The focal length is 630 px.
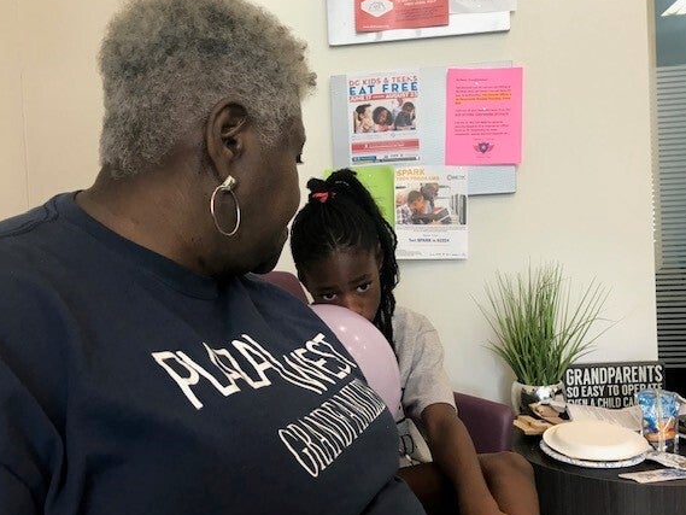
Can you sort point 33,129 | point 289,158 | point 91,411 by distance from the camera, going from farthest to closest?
1. point 33,129
2. point 289,158
3. point 91,411

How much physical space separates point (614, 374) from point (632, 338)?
179mm

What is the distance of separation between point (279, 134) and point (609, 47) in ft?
5.13

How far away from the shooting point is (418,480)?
112 cm

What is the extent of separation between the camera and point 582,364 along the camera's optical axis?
1.92 m

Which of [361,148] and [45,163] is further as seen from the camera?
[361,148]

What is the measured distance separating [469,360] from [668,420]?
63cm

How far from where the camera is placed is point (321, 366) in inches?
33.7

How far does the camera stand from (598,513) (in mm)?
1443

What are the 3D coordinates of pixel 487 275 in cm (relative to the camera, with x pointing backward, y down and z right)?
(-203, 6, 46)

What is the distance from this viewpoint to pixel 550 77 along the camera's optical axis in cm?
198

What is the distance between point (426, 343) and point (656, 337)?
93cm

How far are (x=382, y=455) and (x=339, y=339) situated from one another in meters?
0.26

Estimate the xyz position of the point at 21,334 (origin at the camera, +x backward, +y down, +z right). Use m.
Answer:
(-0.55, 0.07, -0.28)

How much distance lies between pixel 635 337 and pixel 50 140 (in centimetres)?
175

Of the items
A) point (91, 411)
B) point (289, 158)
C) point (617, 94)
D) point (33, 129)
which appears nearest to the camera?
point (91, 411)

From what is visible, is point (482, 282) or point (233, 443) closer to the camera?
point (233, 443)

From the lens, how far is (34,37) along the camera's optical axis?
128 cm

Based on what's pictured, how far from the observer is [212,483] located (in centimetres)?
58

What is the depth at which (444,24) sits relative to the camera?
1.98 meters

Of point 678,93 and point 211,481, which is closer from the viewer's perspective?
point 211,481

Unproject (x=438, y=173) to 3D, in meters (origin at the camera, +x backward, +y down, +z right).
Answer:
(-2.02, -0.27, 0.30)

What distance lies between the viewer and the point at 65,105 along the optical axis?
1371 millimetres
